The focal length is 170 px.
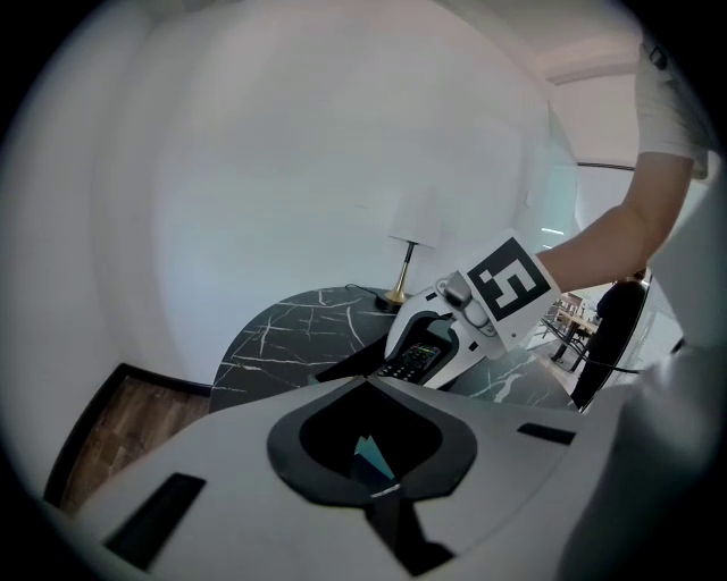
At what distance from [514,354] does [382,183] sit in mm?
708

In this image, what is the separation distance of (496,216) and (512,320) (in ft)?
3.155

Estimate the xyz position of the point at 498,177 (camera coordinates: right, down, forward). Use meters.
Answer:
(0.698, -0.593, 0.659)

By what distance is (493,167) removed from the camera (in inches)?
24.82

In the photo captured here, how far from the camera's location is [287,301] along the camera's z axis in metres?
0.438

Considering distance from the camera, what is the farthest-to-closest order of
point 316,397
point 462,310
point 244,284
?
point 244,284 > point 462,310 > point 316,397

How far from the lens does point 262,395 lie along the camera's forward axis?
0.180 m

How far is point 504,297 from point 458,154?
0.807 metres

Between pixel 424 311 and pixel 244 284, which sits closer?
pixel 424 311

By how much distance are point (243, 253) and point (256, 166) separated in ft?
0.965

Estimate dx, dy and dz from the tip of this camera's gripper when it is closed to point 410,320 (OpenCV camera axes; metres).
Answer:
(0.050, -0.016, 0.098)

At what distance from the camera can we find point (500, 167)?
63.8 centimetres

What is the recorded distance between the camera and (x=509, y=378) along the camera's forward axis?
0.959 ft

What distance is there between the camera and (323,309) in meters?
0.439

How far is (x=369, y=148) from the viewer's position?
0.493m

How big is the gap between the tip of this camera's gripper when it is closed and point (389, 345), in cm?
11.2

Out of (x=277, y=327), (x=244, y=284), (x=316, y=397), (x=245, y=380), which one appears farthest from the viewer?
(x=244, y=284)

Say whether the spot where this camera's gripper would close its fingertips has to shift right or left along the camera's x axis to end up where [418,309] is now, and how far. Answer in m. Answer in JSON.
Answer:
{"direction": "right", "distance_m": 0.059}

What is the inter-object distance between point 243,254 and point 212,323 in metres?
0.325

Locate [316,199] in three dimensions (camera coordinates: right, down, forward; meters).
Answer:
(-0.158, -0.306, 0.518)

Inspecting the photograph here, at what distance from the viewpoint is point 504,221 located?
77.0 cm

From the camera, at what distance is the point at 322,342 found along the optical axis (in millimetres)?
313

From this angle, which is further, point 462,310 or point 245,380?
point 245,380

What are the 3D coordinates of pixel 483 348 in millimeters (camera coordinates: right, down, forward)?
(122, 60, 150)

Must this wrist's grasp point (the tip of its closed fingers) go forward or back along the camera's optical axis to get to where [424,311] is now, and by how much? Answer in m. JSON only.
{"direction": "forward", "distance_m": 0.089}

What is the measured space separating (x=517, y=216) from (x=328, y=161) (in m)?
1.083

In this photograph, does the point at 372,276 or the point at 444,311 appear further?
the point at 372,276
